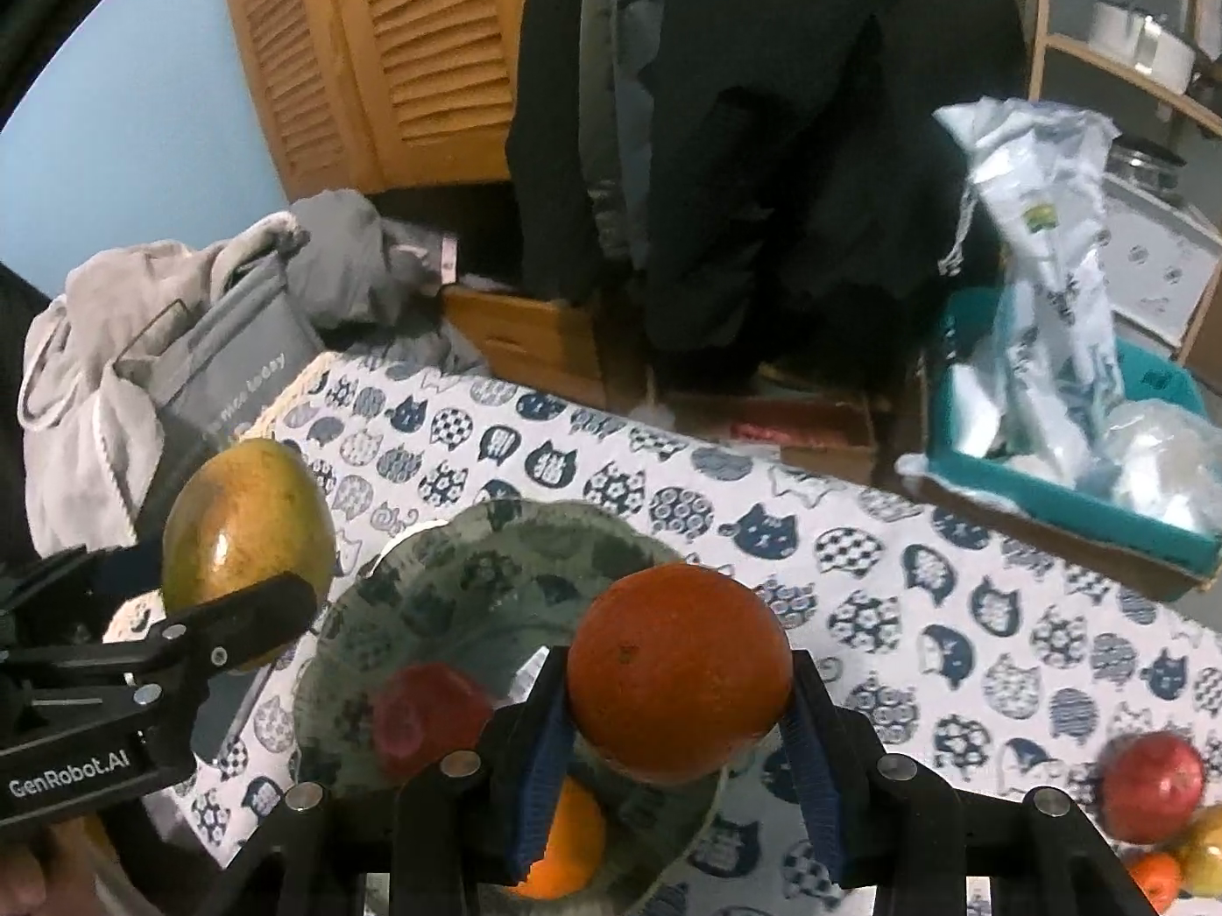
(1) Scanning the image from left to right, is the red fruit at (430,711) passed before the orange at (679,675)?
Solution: yes
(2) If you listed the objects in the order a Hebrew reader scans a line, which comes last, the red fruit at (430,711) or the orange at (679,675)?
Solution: the red fruit
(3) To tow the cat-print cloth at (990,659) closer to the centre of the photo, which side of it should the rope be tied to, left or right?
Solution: left
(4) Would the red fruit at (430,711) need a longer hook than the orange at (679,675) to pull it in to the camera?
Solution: yes
